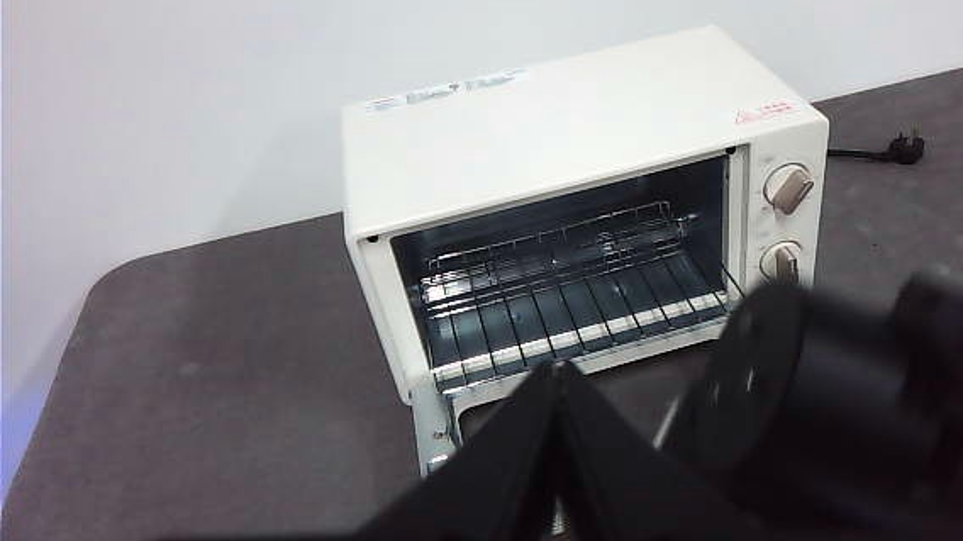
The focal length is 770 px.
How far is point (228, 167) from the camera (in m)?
0.873
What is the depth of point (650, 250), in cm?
73.9
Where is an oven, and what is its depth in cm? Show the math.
Pixel: (558, 112)
Edges: (365, 297), (827, 144)
Size in pixels = √((827 - 365)² + (297 - 144)²) = 487 px
Actual size ≈ 36.0 cm
Depth = focal length × actual size / size in pixels = 770 × 36.0 / 487 = 56.9 cm
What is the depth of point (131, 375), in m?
0.741
